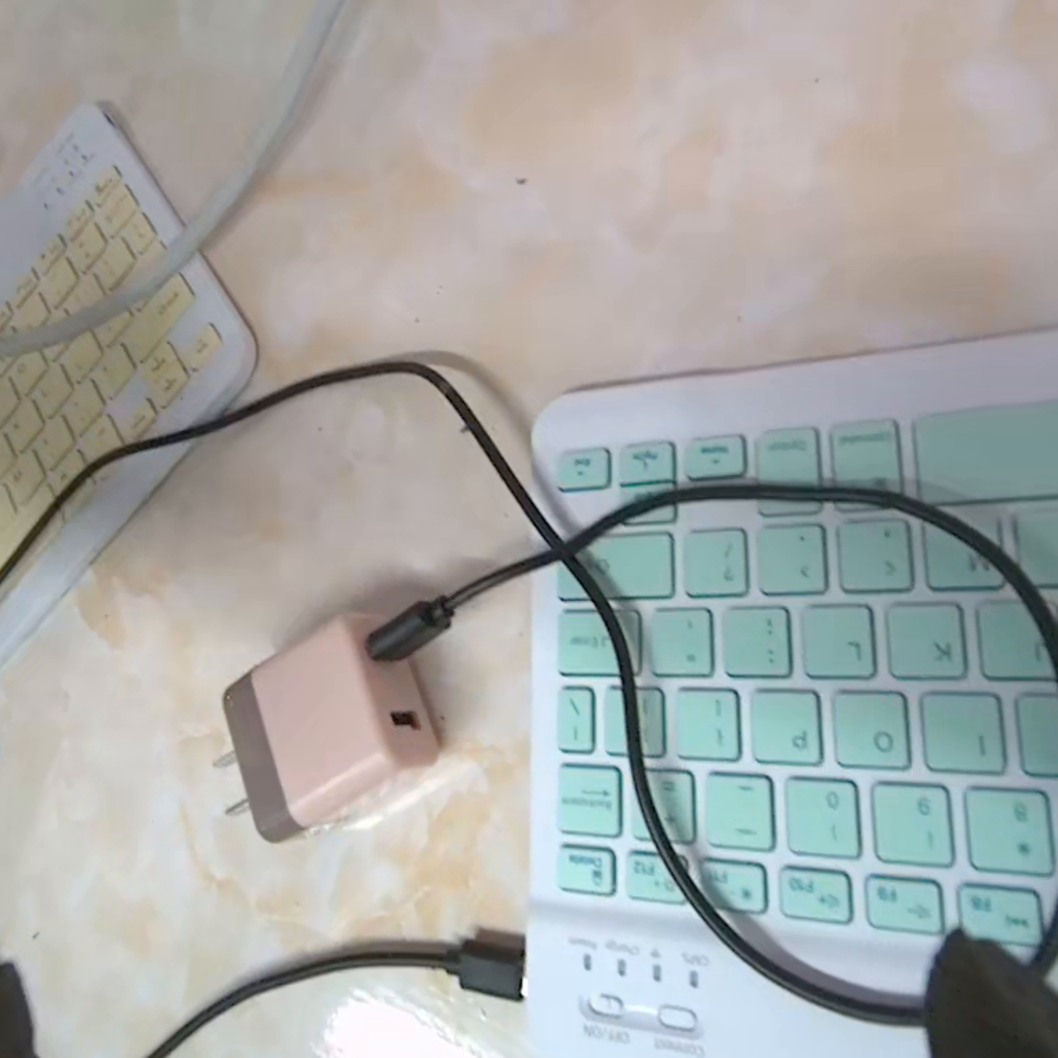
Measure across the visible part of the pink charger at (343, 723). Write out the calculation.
True span ≈ 5.2 cm
Edge pixels: (244, 785), (419, 677)
Span in pixels = √((419 − 244)² + (785 − 677)²) = 206 px
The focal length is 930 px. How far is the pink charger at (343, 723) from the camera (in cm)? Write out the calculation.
Distance from the camera = focal length × true span ÷ span in pixels = 930 × 5.2 ÷ 206 = 23.5 cm
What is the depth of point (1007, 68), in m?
0.219
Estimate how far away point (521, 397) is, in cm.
25.9
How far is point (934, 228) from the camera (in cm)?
21.9
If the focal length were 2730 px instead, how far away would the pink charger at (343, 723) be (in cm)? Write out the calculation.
Distance from the camera = focal length × true span ÷ span in pixels = 2730 × 5.2 ÷ 206 = 68.9 cm
